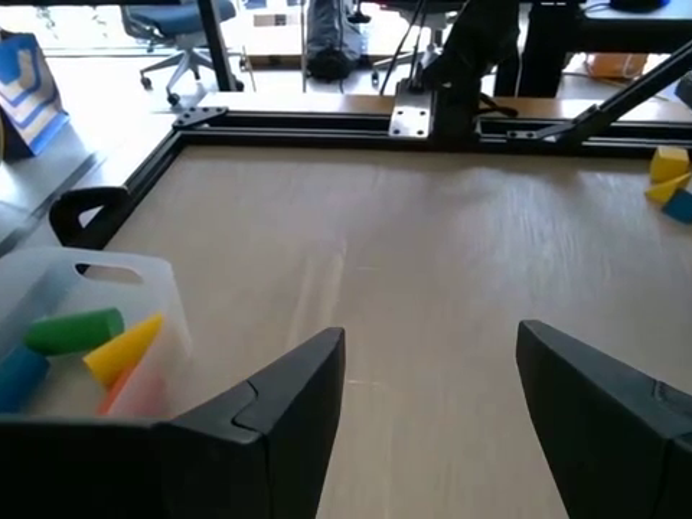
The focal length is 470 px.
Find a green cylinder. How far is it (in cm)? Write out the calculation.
Location: (75, 332)
Edge pixels: (71, 315), (77, 351)
Apparent size = sqrt((77 - 71)**2 + (351 - 315)**2) = 36 px
Physical size ~ 2.8 cm
Distance from the camera = focal length * physical size / apparent size = 470 * 2.8 / 36 = 36.6 cm
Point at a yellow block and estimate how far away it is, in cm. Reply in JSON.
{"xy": [114, 358], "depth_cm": 33.5}
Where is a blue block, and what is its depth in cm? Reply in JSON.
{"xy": [684, 206], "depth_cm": 47.8}
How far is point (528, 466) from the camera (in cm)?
30.2
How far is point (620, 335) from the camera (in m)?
0.378
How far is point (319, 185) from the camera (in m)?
0.545
